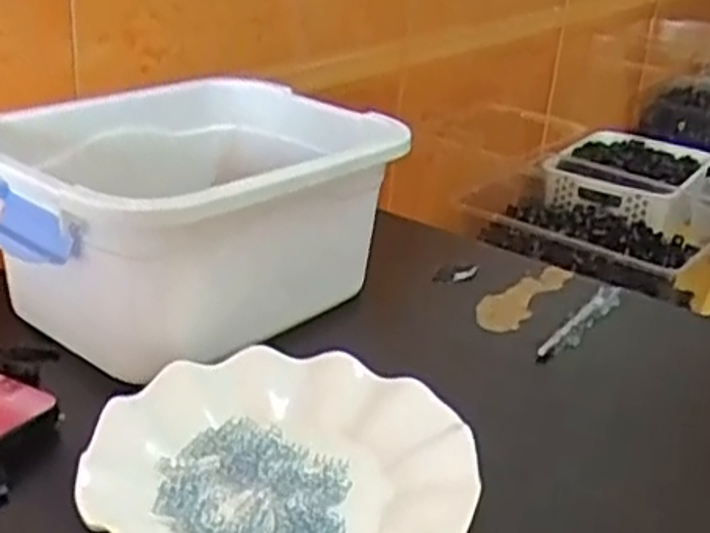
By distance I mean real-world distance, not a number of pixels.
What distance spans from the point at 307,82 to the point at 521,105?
1.854 feet

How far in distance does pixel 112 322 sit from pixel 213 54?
65.5cm

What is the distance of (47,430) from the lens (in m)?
0.478

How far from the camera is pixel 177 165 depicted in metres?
0.649

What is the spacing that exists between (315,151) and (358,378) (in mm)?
220

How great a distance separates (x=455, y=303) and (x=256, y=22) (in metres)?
0.537

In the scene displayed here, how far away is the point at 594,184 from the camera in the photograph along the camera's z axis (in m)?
1.241

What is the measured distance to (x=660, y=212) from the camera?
1.214m

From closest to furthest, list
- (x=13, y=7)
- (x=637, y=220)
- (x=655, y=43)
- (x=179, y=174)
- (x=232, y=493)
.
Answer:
(x=232, y=493)
(x=13, y=7)
(x=179, y=174)
(x=637, y=220)
(x=655, y=43)

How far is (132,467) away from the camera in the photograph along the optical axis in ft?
1.401

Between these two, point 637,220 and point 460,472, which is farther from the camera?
point 637,220

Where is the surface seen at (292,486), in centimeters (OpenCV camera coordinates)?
(-3.0, 10.6, 43.8)

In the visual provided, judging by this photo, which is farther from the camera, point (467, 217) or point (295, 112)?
point (467, 217)

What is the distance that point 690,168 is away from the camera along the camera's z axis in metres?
1.363

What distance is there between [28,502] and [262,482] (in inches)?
4.36

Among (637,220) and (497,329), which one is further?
(637,220)

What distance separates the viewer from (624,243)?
1.147 metres

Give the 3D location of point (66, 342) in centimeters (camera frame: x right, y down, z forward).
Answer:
(-17.2, 4.5, 54.0)

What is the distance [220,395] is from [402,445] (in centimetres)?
10.3

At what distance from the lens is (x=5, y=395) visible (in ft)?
1.531

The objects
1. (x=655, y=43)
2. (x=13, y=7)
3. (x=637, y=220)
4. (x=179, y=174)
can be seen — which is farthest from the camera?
(x=655, y=43)

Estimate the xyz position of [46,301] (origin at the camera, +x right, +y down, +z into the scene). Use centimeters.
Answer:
(-17.9, 2.0, 52.3)

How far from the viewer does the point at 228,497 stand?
0.427 meters
